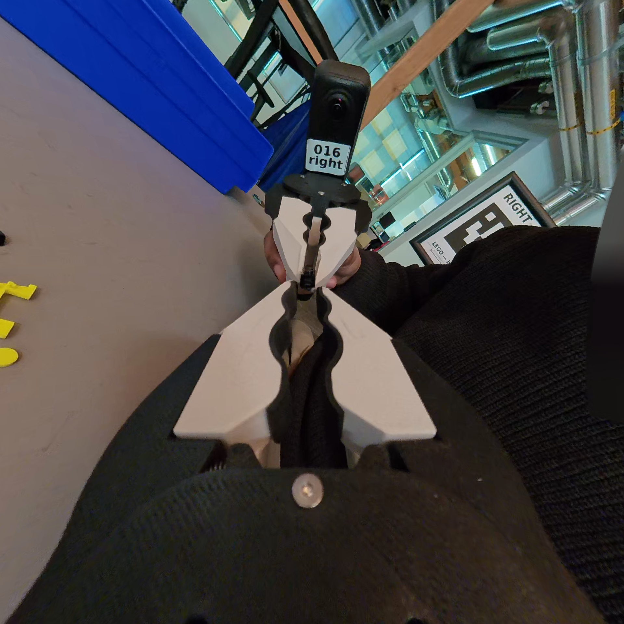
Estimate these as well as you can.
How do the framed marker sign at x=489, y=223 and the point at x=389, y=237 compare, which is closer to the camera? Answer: The framed marker sign at x=489, y=223.
